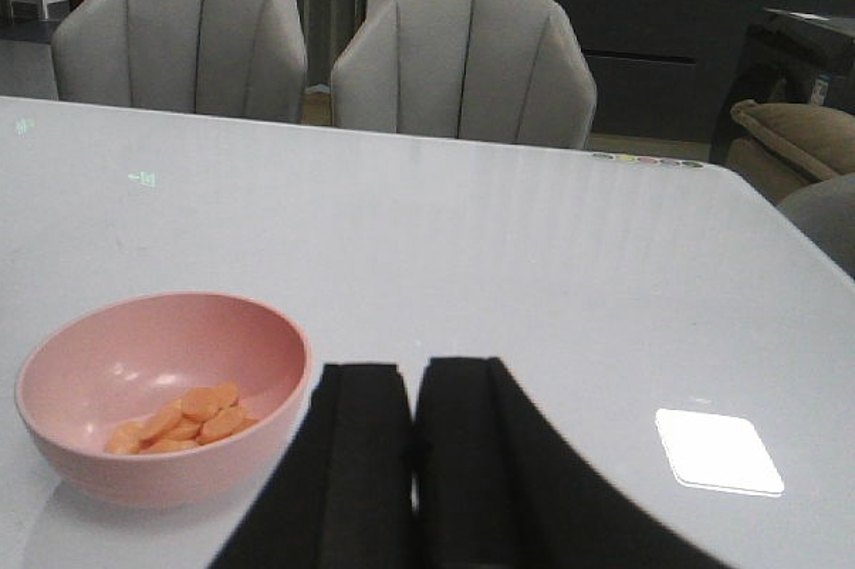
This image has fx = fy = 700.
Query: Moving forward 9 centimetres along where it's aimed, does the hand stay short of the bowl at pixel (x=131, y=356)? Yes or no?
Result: yes
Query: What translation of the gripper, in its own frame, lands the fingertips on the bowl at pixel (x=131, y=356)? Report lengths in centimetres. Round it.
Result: 14 left, 12 down, 22 forward
